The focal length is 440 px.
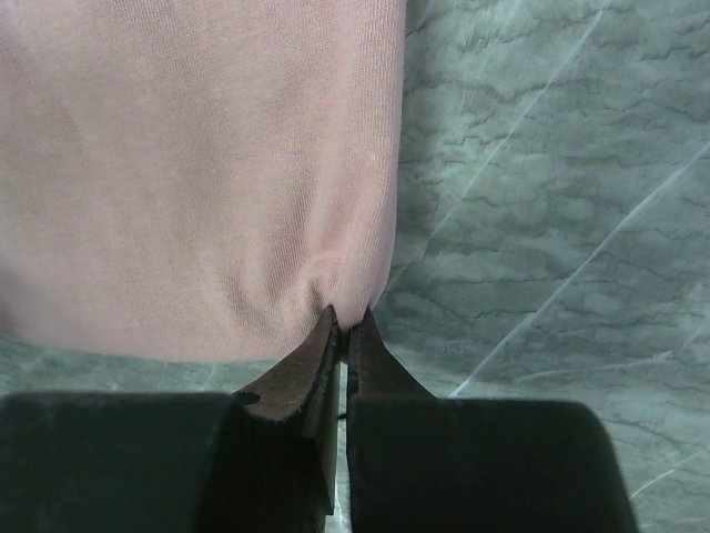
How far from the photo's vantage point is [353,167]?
121 millimetres

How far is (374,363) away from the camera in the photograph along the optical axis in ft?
0.31

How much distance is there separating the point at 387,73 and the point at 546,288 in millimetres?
76

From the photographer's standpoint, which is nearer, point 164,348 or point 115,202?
point 115,202

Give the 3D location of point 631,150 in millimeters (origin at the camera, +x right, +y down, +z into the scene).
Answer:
(66, -28, 107)

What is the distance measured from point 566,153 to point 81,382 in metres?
0.23

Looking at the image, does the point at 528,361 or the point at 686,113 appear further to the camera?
the point at 528,361

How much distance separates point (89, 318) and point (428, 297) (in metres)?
0.14

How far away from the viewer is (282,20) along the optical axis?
0.354 feet

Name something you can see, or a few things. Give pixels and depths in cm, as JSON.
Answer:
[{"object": "pink cloth", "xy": [189, 144], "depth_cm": 13.0}]

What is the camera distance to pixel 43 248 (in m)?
0.16

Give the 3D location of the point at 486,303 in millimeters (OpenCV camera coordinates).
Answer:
(38, 12, 136)

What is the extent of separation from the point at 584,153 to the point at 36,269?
0.632 ft

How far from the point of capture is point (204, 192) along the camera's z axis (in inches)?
5.41

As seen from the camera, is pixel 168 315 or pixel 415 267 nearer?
pixel 415 267

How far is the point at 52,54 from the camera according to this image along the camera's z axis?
0.12 m

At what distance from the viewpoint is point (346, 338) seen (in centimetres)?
12.2

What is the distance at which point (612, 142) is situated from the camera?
4.20 inches
